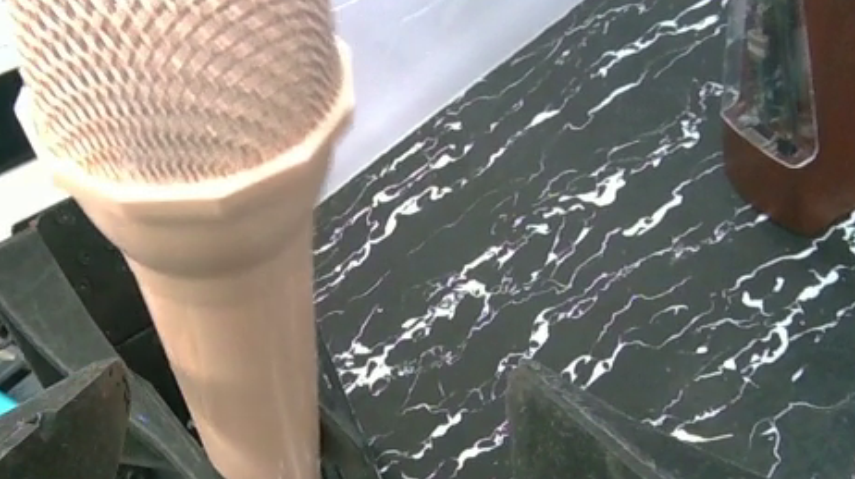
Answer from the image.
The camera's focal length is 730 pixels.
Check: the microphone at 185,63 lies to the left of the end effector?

Yes

